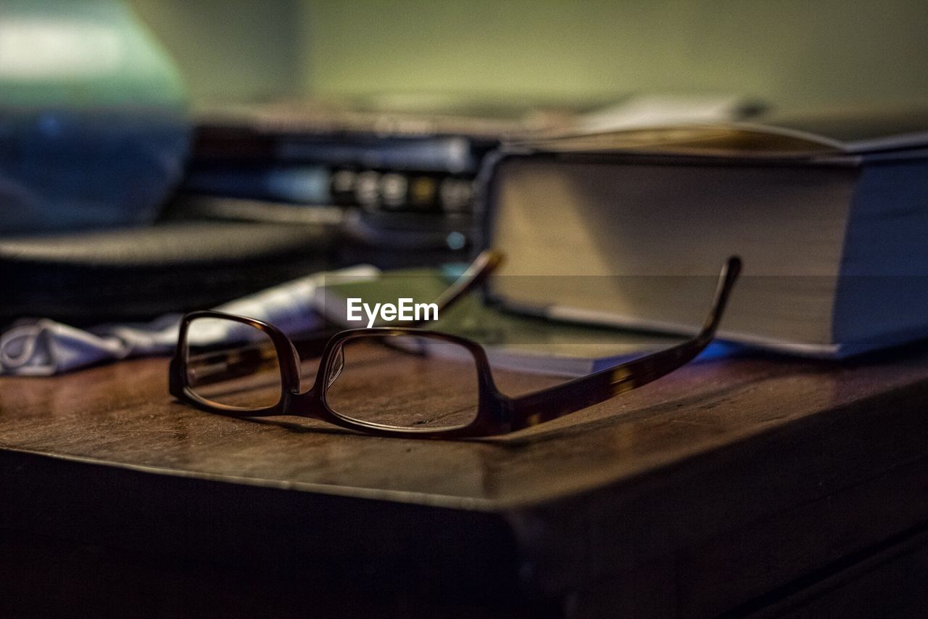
For the dark eyeglass frame @ x=489, y=394 versus the rounded rectangular lens @ x=404, y=383, the deeper object is the rounded rectangular lens.
The nearer to the camera, of the point at x=33, y=106 and the eyeglasses @ x=396, y=376, is the eyeglasses @ x=396, y=376.
Seen from the camera, the eyeglass temple arm @ x=623, y=371 lies at a depth of 527 millimetres.
The camera is separated from the point at x=731, y=504 by 476 millimetres.
The point at x=94, y=144 appears at a camera distance of 741 millimetres.
Measured point to point, the dark eyeglass frame @ x=489, y=394 and the rounded rectangular lens @ x=404, y=383 are 96 millimetres apart.
The picture puts the point at x=627, y=329 at a depth of 646 millimetres.
